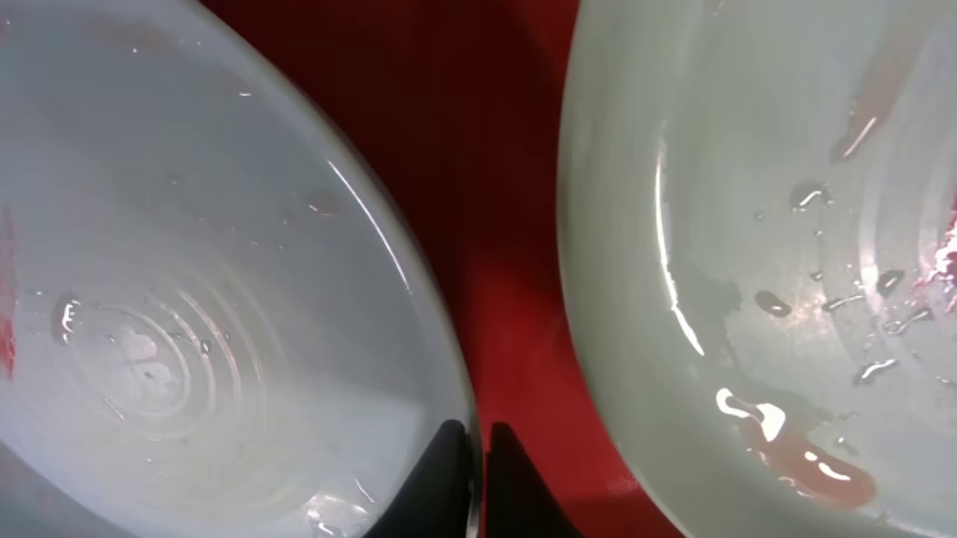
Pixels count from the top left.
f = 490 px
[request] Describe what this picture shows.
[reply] Two wet, glossy dishes, one whitish and one pale green, sit close together over a red surface, with dark gripper tips at the bottom edge.
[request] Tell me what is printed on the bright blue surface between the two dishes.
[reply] The surface between the dishes is red, not bright blue.
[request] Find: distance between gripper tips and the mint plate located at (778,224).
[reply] approximately 6.7 cm
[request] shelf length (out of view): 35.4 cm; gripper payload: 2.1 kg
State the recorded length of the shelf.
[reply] 35.4 cm
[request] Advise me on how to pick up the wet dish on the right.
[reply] Grip the rim firmly, keeping it level
